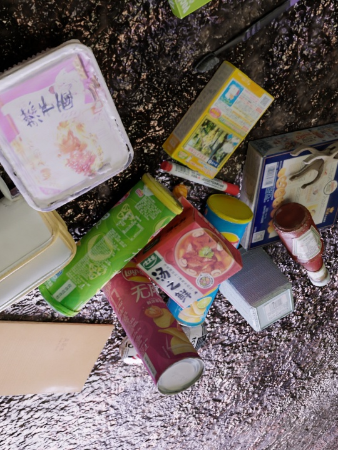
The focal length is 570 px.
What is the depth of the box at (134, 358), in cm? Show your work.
Opposite edges: (119, 353), (206, 336)
Physical size across the view ≈ 15.2 cm
Size in the image = √((206 − 119)² + (353 − 336)²) = 89 px
Depth = focal length × physical size ÷ size in the image = 570 × 15.2 ÷ 89 = 97.3 cm
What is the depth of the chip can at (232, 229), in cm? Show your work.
Opposite edges: (235, 197), (177, 320)
Physical size across the view ≈ 21.1 cm
Size in the image = √((235 − 177)² + (320 − 197)²) = 136 px
Depth = focal length × physical size ÷ size in the image = 570 × 21.1 ÷ 136 = 88.4 cm
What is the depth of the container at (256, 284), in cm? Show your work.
Opposite edges: (240, 249), (293, 308)
Physical size across the view ≈ 13.2 cm
Size in the image = √((293 − 240)² + (308 − 249)²) = 79 px
Depth = focal length × physical size ÷ size in the image = 570 × 13.2 ÷ 79 = 95.2 cm
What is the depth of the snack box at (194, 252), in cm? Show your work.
Opposite edges: (159, 232), (216, 288)
Physical size across the view ≈ 11.3 cm
Size in the image = √((216 − 159)² + (288 − 232)²) = 80 px
Depth = focal length × physical size ÷ size in the image = 570 × 11.3 ÷ 80 = 80.5 cm
